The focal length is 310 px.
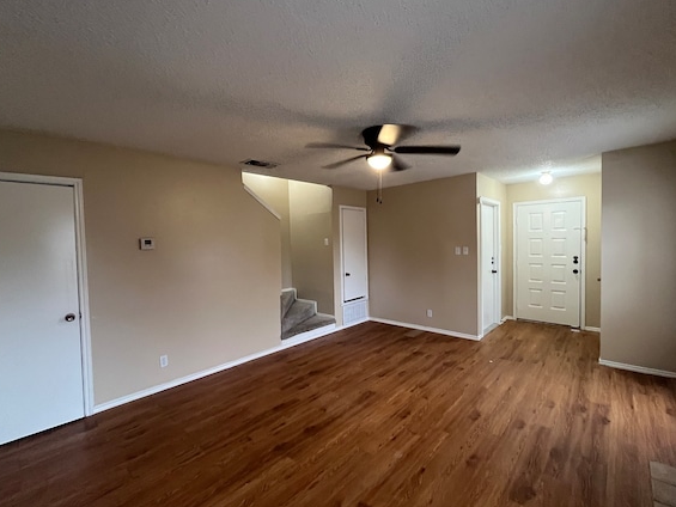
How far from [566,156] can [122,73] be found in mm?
4304

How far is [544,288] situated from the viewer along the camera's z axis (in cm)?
521

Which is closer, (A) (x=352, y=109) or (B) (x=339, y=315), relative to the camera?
(A) (x=352, y=109)

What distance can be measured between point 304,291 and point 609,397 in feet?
14.3

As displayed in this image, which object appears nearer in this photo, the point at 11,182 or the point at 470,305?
the point at 11,182

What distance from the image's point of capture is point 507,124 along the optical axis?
2.57 m

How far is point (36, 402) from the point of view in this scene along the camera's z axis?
8.81ft

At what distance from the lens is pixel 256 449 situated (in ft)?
7.77

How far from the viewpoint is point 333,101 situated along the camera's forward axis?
209cm

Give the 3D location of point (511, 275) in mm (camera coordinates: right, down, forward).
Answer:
(3169, 406, 5574)

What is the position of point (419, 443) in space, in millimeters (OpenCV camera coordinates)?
(622, 1444, 2354)

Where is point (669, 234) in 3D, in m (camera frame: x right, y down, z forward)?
(3.47, -0.19, 3.15)

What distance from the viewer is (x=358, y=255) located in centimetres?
570

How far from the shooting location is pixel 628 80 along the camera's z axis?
72.9 inches

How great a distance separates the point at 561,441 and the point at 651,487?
0.51 metres

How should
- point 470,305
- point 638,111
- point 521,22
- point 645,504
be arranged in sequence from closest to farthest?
point 521,22 → point 645,504 → point 638,111 → point 470,305

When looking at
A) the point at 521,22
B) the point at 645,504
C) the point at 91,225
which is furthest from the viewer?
the point at 91,225

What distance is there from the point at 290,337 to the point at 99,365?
2261 millimetres

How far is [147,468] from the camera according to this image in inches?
87.3

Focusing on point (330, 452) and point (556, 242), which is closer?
point (330, 452)

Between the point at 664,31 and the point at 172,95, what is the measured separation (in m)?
2.65

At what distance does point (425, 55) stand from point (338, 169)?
8.19 ft

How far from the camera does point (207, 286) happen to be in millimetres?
3707
